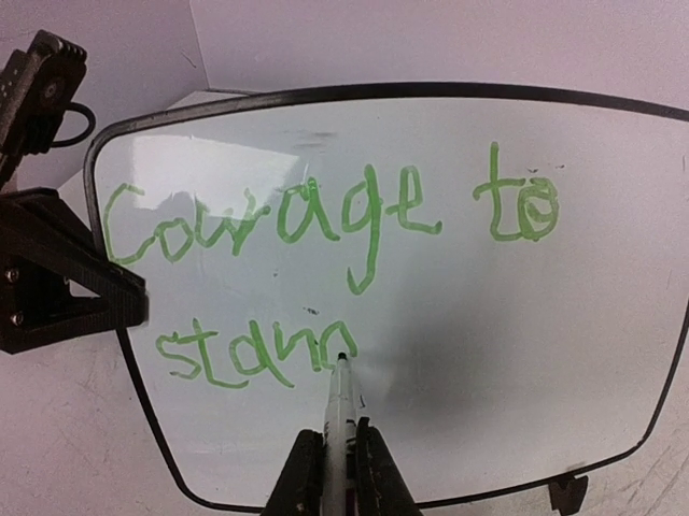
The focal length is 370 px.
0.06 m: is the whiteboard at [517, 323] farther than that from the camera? Yes.
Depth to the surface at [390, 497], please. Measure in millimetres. Depth: 62 mm.
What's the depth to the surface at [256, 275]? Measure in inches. Estimated at 5.4 in.
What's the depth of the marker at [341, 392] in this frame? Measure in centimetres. Looks like 11.3 cm.
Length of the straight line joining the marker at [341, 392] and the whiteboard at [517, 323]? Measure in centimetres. Looks like 7.9 cm.
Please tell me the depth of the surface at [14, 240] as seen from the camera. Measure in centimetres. The depth is 10.9 cm.
